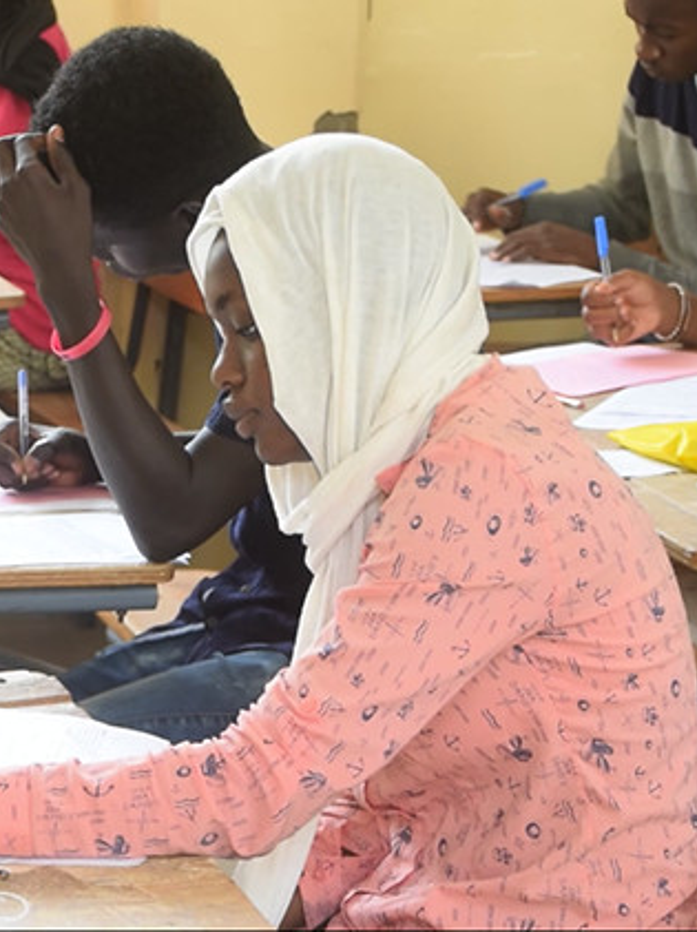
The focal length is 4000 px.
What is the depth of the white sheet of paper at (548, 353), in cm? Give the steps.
Opposite edges: (503, 362), (600, 344)
Physical size ≈ 14.9 cm
Size in pixels = √((600 − 503)² + (362 − 344)²) = 99 px
Depth = focal length × physical size ÷ size in pixels = 4000 × 14.9 ÷ 99 = 602.0 cm
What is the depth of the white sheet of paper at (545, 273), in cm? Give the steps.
Opposite edges: (479, 272), (597, 274)
Physical size ≈ 21.7 cm
Size in pixels = √((597 − 479)² + (274 − 272)²) = 118 px
Depth = focal length × physical size ÷ size in pixels = 4000 × 21.7 ÷ 118 = 735.6 cm
